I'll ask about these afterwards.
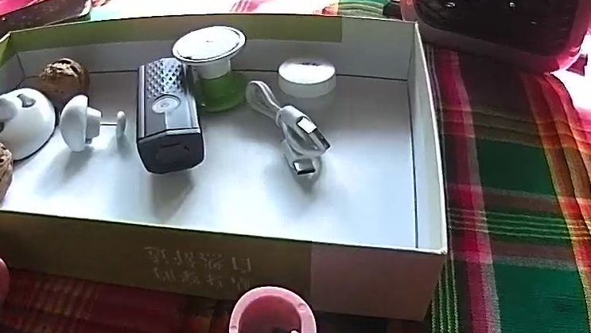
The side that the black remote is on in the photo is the left.
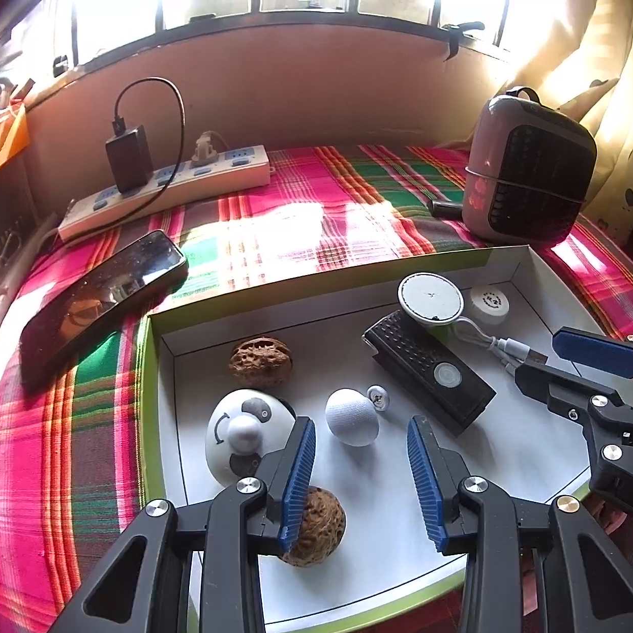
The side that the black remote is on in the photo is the right.
